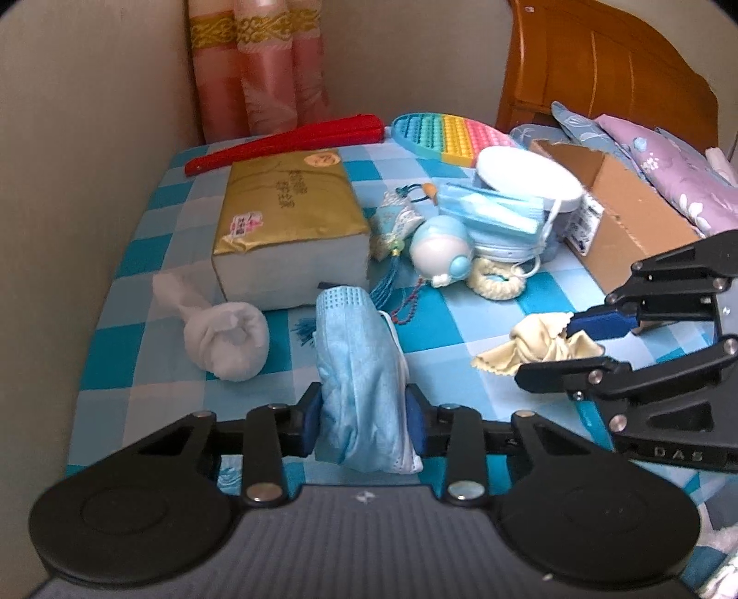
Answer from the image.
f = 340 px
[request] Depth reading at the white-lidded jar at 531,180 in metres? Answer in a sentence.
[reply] The white-lidded jar at 531,180 appears at a camera distance of 0.243 metres.
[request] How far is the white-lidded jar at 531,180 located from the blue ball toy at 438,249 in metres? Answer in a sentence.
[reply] Between the white-lidded jar at 531,180 and the blue ball toy at 438,249, the distance is 0.108 metres.
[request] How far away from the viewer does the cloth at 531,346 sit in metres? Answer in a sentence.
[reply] As far as I can tell, the cloth at 531,346 is 0.158 metres from the camera.
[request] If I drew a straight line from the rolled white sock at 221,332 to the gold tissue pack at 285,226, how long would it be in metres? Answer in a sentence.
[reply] The rolled white sock at 221,332 and the gold tissue pack at 285,226 are 0.072 metres apart.
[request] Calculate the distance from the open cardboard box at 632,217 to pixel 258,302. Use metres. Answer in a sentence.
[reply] The open cardboard box at 632,217 and pixel 258,302 are 0.424 metres apart.
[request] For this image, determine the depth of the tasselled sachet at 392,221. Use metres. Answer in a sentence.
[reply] The camera is separated from the tasselled sachet at 392,221 by 0.256 metres.
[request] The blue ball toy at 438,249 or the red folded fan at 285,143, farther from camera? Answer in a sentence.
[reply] In this photo, of the blue ball toy at 438,249 and the red folded fan at 285,143, the more distant one is the red folded fan.
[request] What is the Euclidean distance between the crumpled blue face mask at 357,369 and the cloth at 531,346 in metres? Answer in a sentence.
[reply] The estimated distance from the cloth at 531,346 to the crumpled blue face mask at 357,369 is 0.089 metres.
